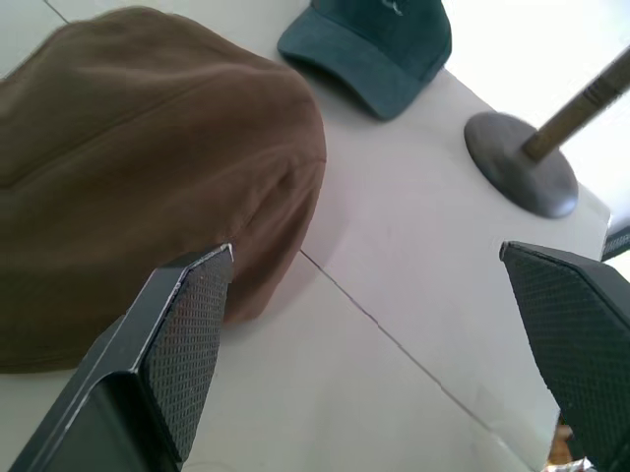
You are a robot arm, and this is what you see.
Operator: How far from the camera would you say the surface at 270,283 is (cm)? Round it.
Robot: Roughly 24 centimetres
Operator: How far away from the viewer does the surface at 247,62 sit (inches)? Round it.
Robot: Roughly 10 inches
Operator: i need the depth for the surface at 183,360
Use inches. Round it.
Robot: Roughly 3 inches
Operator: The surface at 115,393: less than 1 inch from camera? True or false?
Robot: False
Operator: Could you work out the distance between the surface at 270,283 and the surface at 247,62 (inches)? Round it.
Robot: Roughly 6 inches
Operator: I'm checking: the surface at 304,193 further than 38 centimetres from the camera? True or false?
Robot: False
